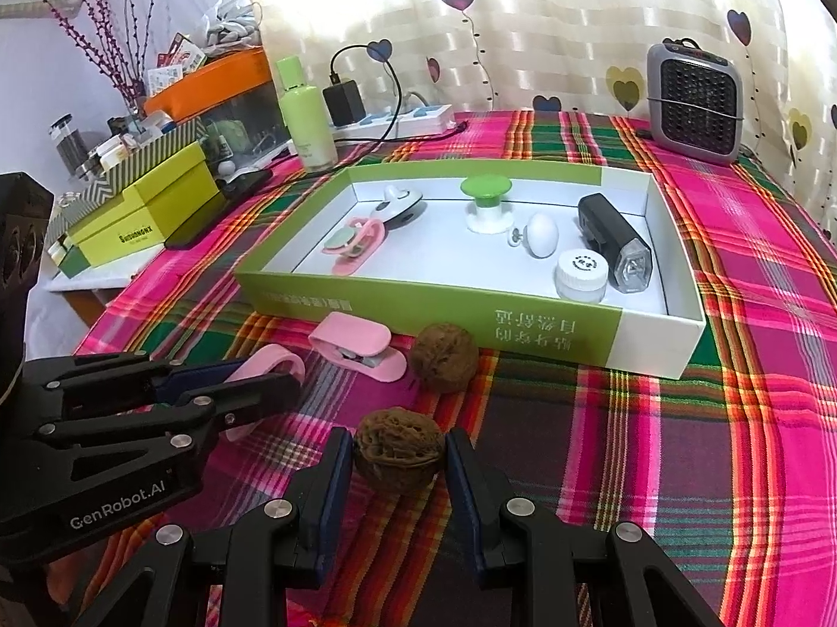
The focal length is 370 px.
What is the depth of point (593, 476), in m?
0.113
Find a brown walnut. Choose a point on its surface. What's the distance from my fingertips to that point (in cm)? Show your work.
Where the fingertips would meet: at (397, 447), depth ≈ 12.9 cm
Brown walnut: at (398, 457), depth ≈ 10.8 cm
Ahead = object depth - fingertip depth = 10.8 - 12.9 = -2.1 cm
Right of the fingertips ≈ 0.0 cm
Down from the fingertips ≈ -0.3 cm
Total distance = √(ahead² + right² + down²) = √((-2.1)² + 0.0² + (-0.3)²) = 2.1 cm
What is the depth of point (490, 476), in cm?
9.0
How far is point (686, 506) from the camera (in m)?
0.091
